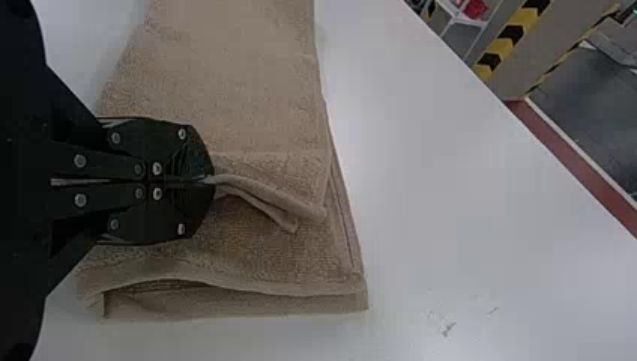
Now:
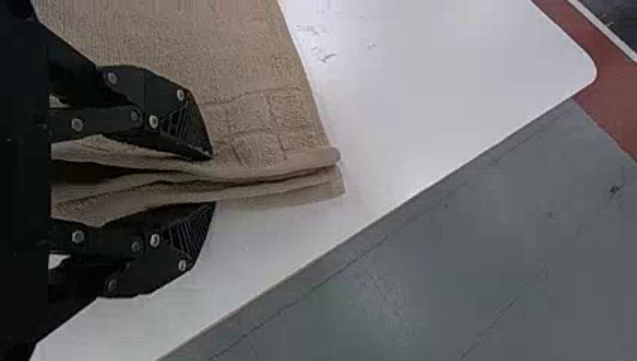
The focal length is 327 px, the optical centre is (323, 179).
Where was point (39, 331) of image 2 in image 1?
on the gripper
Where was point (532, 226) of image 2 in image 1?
out of view
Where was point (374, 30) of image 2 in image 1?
[492, 285]
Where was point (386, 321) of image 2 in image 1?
out of view
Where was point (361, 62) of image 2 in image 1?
[484, 338]
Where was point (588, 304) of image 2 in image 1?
out of view
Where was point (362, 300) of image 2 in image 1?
out of view
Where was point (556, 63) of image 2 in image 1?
out of view
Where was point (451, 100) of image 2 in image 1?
out of view
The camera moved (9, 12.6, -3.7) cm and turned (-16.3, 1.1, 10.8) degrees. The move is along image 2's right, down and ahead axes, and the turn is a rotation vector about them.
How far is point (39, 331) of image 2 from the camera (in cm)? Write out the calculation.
In image 1: it moves with the camera, so can't triangulate
Depth by eye ≈ 9.8 cm
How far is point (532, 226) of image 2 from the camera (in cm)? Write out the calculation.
In image 1: out of view, so can't triangulate
Depth by eye ≈ 133.4 cm
